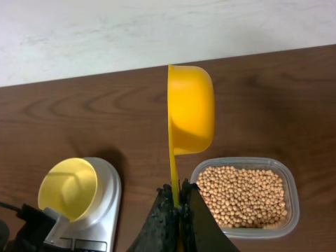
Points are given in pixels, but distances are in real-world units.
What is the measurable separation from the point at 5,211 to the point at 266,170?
0.57 m

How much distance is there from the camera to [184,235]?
0.236 ft

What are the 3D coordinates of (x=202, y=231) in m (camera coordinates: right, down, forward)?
(0.009, 0.028, 0.061)

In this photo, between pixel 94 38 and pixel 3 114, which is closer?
pixel 94 38

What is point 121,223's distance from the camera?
1.458ft

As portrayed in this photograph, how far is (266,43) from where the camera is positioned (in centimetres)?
52.5

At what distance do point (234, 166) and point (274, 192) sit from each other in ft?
0.24

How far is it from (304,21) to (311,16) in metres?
0.01

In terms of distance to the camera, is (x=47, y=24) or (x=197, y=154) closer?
(x=197, y=154)

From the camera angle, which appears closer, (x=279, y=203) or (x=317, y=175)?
(x=279, y=203)

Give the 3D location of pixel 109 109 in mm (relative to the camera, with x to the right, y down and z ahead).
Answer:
(-149, -44, 585)

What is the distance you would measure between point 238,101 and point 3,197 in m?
0.59

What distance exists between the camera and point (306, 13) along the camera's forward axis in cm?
45.3

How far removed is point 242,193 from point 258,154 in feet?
0.35

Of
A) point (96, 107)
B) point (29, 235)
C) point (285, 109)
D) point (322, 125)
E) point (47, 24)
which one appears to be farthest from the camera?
point (96, 107)

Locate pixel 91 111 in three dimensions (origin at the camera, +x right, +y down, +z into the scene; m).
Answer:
(-0.199, -0.037, 0.595)

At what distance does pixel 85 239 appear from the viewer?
0.43m

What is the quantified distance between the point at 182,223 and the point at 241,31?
51.5cm

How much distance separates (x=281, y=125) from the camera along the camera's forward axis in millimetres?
457

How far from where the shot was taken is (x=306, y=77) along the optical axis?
19.35 inches

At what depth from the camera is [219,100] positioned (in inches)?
20.41

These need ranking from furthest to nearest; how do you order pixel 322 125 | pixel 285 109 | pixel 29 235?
pixel 285 109, pixel 322 125, pixel 29 235

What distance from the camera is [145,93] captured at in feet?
1.90
